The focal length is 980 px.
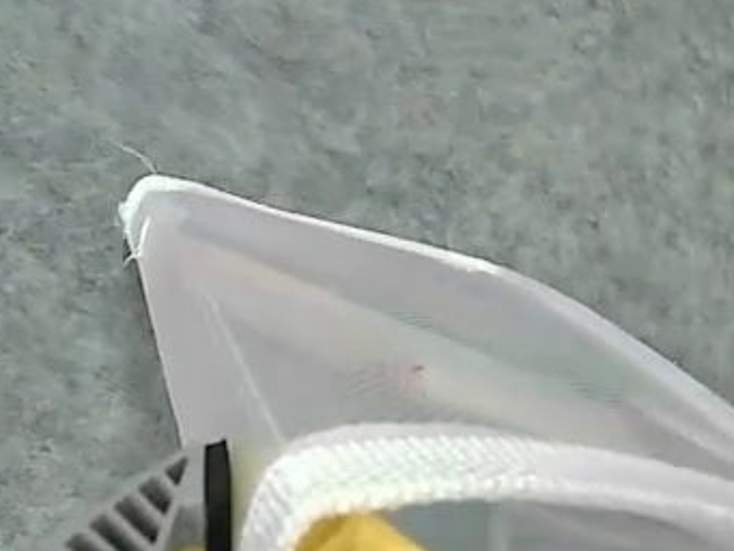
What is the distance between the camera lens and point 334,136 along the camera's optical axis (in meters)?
0.323

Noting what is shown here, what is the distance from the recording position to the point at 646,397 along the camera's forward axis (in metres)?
0.328

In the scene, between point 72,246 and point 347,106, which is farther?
point 347,106

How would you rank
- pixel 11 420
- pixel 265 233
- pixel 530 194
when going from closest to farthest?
pixel 11 420, pixel 265 233, pixel 530 194

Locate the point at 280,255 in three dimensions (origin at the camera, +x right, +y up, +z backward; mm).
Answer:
(-27, 6, -302)

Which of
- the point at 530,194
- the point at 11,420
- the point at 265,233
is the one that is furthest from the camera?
the point at 530,194

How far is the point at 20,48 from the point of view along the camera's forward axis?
0.299m

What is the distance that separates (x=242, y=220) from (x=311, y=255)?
24 mm

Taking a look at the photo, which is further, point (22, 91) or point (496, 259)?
point (496, 259)

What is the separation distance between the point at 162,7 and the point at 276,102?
1.87 inches

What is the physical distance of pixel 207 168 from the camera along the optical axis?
0.308 m

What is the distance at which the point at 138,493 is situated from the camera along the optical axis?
0.387 ft

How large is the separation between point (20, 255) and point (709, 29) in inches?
10.13

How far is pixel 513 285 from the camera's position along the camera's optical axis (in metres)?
0.325

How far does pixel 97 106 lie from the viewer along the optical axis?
302mm

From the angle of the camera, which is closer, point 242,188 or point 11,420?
point 11,420

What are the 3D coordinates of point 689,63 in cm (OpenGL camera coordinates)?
(11.5, 7.6, -36.9)

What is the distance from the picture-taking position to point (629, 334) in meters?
0.338

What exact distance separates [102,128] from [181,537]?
0.689 feet

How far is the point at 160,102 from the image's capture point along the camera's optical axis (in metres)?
0.308

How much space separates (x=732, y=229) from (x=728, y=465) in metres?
0.083

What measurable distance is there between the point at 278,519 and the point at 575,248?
245 millimetres

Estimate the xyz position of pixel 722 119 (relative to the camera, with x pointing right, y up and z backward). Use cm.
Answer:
(12.6, 5.5, -36.8)
